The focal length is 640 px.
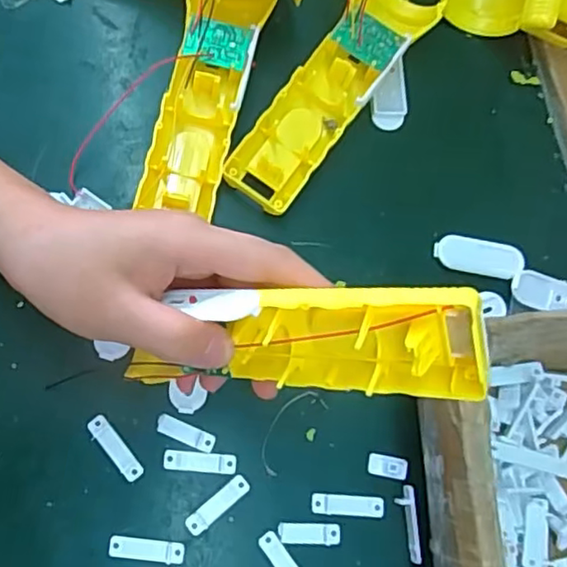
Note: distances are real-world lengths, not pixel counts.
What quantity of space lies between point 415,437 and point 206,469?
0.367ft

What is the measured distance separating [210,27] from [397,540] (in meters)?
0.290

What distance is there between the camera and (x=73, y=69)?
1.174 feet

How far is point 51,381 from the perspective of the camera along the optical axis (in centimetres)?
32.1

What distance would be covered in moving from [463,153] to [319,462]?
200mm

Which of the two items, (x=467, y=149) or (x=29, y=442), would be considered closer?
(x=29, y=442)

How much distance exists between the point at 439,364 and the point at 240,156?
0.171m

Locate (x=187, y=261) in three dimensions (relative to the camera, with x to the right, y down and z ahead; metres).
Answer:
(-0.039, -0.009, 0.247)

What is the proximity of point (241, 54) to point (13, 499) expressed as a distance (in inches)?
10.41

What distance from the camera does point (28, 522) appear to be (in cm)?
30.4

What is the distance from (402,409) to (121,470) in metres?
0.151

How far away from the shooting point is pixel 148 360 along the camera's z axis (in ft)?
0.916

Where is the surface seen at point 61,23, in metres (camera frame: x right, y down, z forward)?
(-0.134, -0.155, 0.362)

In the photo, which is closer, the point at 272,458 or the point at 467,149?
the point at 272,458

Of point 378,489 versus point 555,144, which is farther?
point 555,144

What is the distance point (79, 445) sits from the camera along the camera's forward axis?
1.039ft

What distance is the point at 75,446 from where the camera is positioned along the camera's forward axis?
0.316 meters

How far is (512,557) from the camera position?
12.95 inches

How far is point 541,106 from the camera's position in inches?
16.04

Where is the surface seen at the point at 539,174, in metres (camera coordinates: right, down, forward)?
(0.147, -0.065, 0.398)

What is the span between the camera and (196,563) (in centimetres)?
31.5
